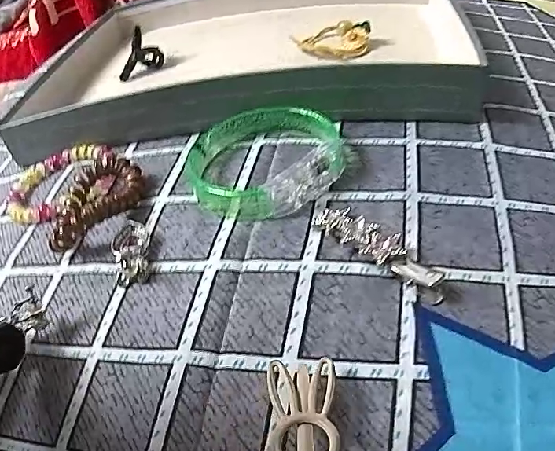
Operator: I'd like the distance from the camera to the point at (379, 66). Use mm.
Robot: The camera is 230 mm from the point at (379, 66).
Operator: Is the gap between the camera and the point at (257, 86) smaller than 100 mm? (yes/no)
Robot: No.
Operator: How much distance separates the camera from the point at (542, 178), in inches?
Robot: Approximately 8.2 in.
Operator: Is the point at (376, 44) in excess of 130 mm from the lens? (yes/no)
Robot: Yes.
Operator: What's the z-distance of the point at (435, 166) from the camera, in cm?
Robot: Its depth is about 22.1 cm.
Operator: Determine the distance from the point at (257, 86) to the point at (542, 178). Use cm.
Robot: Roughly 14.8 cm in a straight line.
